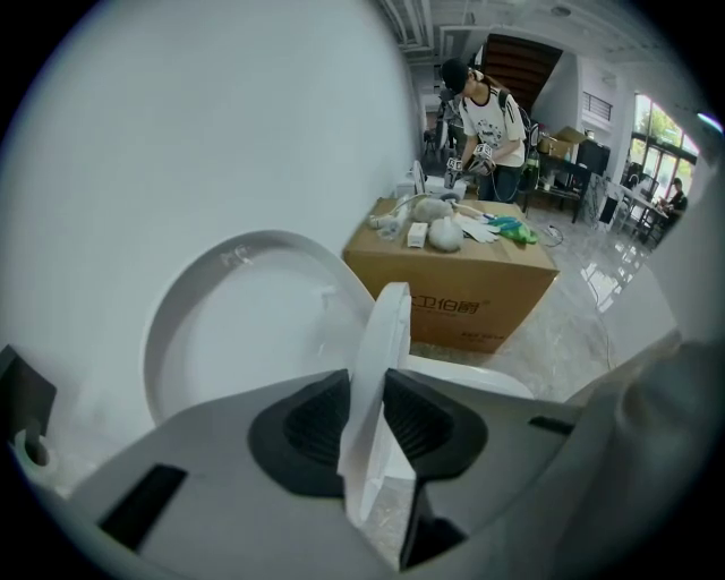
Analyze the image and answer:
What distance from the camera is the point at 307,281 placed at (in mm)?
249

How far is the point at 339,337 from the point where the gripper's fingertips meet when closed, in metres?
0.200

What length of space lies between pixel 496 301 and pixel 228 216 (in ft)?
2.753

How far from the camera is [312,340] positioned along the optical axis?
0.252m

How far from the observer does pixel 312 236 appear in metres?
0.495

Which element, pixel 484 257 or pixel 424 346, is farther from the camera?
pixel 424 346

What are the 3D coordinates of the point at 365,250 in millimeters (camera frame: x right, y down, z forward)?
(6, -142, 623)

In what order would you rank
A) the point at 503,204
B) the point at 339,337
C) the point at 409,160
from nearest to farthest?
the point at 339,337 → the point at 503,204 → the point at 409,160

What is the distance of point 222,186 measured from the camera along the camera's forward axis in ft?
0.763

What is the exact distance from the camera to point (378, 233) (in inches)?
26.21

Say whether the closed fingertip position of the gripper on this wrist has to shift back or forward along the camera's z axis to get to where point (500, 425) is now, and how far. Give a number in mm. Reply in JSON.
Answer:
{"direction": "back", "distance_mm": 70}

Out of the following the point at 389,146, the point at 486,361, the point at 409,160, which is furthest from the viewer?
the point at 409,160

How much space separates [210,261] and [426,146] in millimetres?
5332

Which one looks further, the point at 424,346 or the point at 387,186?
the point at 387,186

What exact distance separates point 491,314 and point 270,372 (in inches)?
30.41

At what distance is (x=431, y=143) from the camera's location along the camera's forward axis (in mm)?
3429

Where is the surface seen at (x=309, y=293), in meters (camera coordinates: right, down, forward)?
(-0.082, 0.008, 0.254)

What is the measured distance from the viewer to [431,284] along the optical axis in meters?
0.615

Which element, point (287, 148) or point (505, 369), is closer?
point (287, 148)

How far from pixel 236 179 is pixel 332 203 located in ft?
1.143

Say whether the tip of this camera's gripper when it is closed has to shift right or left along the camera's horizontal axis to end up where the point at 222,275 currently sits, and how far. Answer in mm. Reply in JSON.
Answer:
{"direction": "left", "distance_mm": 148}

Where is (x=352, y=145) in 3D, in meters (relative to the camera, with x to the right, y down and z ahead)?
(-0.047, -0.626, 0.612)

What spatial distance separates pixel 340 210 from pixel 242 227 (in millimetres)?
394

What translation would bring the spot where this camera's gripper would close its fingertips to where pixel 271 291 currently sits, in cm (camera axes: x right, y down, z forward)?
(-12.2, -5.0, 8.6)

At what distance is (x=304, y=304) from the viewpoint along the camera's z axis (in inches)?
9.61

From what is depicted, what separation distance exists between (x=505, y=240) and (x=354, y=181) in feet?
2.190

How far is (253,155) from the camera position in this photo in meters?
0.267
